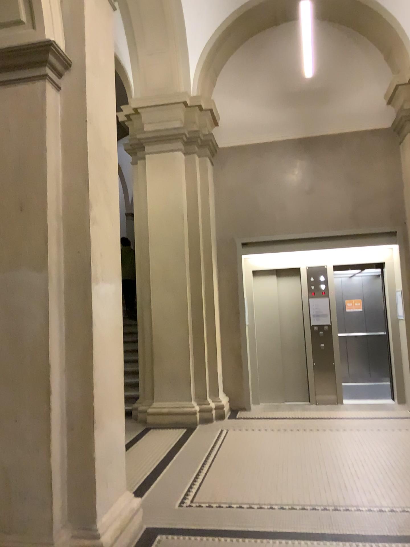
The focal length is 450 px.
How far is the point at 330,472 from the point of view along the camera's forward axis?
13.5 feet

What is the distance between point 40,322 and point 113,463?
109 centimetres

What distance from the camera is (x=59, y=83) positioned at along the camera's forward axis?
2.87m

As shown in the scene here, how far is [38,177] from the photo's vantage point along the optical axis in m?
2.82

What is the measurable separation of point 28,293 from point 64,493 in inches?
48.5

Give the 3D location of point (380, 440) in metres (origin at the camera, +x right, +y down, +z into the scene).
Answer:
(1.82, 1.78, 4.68)

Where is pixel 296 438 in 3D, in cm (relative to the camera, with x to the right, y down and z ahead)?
(102, 187, 499)

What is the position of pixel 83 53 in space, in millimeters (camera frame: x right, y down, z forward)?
(-821, -1454, 3080)

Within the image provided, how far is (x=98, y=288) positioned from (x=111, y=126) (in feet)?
4.11

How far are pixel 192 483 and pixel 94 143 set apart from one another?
298 centimetres

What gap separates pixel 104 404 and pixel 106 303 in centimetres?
67

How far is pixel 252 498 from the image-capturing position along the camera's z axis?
365cm

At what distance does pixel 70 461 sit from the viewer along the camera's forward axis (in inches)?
109

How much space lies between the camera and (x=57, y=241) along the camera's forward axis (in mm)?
2791

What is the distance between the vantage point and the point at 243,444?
497cm

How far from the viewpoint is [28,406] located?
2670 millimetres

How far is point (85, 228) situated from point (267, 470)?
2.87 metres

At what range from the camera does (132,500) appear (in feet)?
10.9
